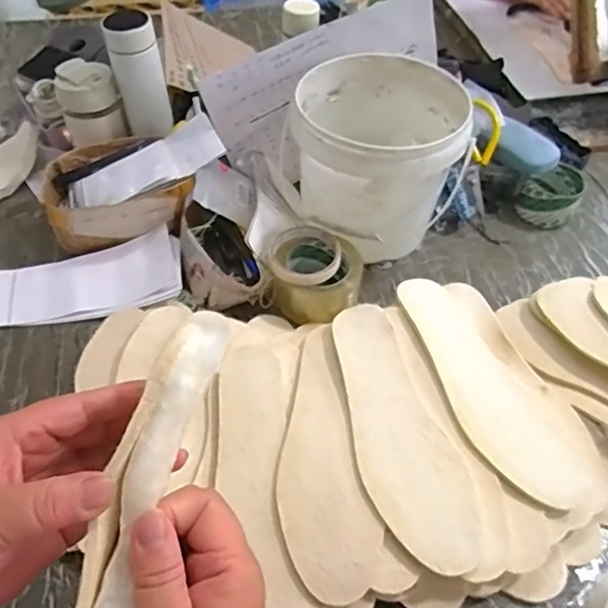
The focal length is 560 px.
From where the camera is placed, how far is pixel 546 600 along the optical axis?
510 millimetres

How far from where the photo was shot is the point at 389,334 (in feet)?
1.994

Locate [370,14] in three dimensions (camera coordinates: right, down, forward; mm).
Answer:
(84, -367, 715)

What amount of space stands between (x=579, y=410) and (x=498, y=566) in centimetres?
19.1

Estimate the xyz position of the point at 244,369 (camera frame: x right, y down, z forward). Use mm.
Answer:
(-63, 70, 600)

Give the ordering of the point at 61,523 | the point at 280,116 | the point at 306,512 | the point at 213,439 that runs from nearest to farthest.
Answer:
the point at 61,523 → the point at 306,512 → the point at 213,439 → the point at 280,116

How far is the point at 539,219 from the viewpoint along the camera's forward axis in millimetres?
809

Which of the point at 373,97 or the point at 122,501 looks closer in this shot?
the point at 122,501

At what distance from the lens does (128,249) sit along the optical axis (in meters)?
0.748

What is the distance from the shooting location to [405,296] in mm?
639

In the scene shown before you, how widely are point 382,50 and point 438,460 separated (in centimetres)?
52.9

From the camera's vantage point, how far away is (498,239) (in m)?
0.805

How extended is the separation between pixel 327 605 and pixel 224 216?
1.460 ft

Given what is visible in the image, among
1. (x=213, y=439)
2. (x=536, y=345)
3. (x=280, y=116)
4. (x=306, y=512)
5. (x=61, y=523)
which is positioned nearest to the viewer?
(x=61, y=523)

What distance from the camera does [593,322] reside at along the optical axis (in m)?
0.623

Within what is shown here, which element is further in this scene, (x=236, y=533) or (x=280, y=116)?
(x=280, y=116)

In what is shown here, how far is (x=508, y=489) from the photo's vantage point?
523mm

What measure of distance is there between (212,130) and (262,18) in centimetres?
57.7

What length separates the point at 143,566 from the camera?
9.36 inches

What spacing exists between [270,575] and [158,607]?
281mm

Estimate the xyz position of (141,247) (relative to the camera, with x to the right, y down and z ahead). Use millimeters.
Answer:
(-215, -75, 741)

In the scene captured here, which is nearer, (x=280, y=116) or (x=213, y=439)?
(x=213, y=439)

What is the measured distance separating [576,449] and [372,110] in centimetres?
49.9
